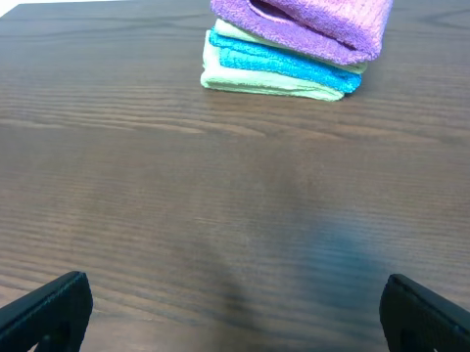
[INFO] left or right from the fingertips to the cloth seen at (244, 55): Right
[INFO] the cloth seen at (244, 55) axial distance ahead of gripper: 27.0 cm
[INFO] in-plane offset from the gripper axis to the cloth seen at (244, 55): Right by 1.2 cm; up by 4.1 cm
